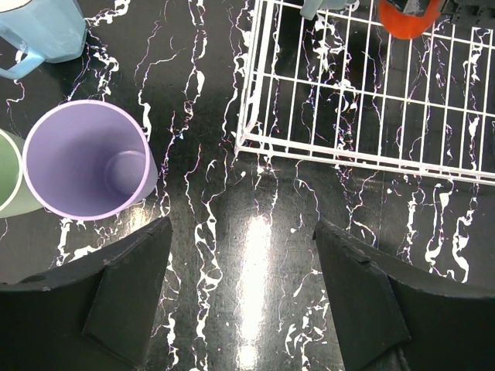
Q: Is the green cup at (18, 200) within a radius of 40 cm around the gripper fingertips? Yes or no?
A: Yes.
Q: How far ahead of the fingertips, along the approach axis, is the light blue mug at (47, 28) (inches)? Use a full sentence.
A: Along the tool axis, the light blue mug at (47, 28) sits beyond the tool tip by 7.7 in.
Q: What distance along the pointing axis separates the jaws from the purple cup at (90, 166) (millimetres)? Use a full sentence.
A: Along the gripper's pointing direction, the purple cup at (90, 166) lies ahead of the fingertips by 131 mm.
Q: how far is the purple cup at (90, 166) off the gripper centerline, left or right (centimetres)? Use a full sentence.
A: The side offset from the fingertips to the purple cup at (90, 166) works out to 16.0 cm left.
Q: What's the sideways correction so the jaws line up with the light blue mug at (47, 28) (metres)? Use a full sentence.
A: Lining my fingers up with the light blue mug at (47, 28) takes a sideways move of 0.178 m left.
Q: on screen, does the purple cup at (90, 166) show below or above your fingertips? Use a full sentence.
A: In the image, the purple cup at (90, 166) is above the fingertips.
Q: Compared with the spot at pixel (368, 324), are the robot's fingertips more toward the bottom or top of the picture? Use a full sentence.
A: The robot's fingertips are nearer the top of the picture than the spot at pixel (368, 324).
